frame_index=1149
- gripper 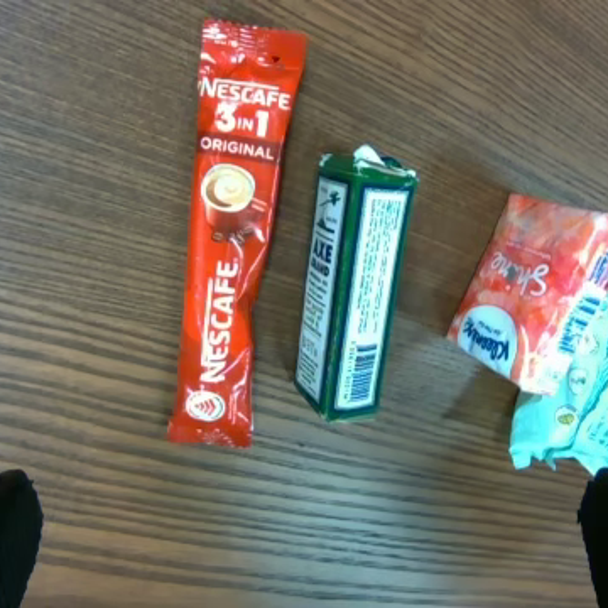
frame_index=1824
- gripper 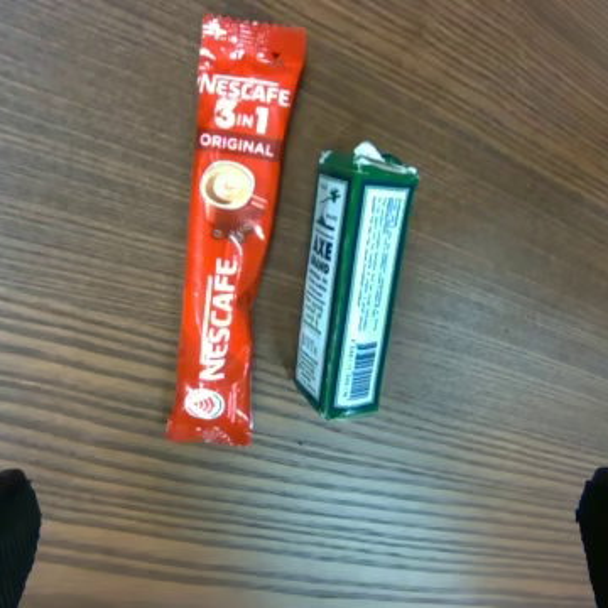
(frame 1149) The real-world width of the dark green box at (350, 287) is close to 3.6 centimeters.
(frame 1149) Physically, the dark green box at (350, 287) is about 9.9 centimeters in length.
